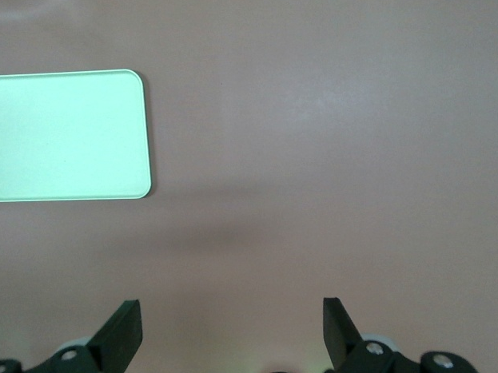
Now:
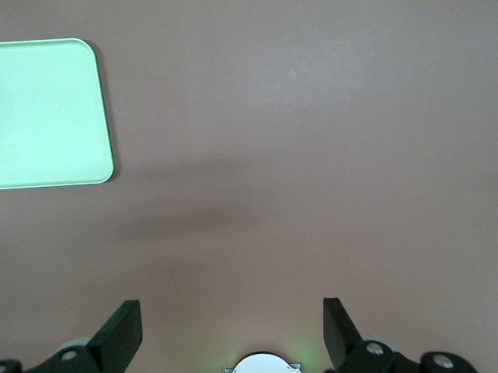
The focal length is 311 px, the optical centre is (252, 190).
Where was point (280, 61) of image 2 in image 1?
[309, 92]
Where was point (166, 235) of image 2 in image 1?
[195, 250]
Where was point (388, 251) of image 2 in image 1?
[411, 276]
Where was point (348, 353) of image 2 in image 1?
on the gripper
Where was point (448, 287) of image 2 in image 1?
[474, 318]
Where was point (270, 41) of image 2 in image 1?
[300, 74]
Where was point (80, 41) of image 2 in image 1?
[130, 71]
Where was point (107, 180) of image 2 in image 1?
[144, 196]
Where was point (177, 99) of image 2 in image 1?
[212, 124]
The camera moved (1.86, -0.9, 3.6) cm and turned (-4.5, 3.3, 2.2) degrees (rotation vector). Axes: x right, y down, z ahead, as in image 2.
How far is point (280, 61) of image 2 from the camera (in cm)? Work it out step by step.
Match in image 1: (309, 92)
Lens distortion: small
Corrected for the turn = (309, 92) rotated by (4.5, -3.3, -2.2) degrees = (288, 64)
Parallax in x = 288 - 280 = 8 px, too small to triangulate
Estimated depth ≈ 56.6 cm
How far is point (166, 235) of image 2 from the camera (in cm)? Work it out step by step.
Match in image 1: (195, 250)
Lens distortion: small
Corrected for the turn = (195, 250) rotated by (4.5, -3.3, -2.2) degrees = (179, 228)
Parallax in x = 179 - 166 = 13 px
Pixels from centre = 179 - 252 = -73 px
Depth = (focal length × move right - pixels from centre × move ahead) / parallax = (311 × 1.86 - (-73) × 3.6) / 13 = (578.46 - (-262.8)) / 13 = 841.26 / 13 = 64.7 cm
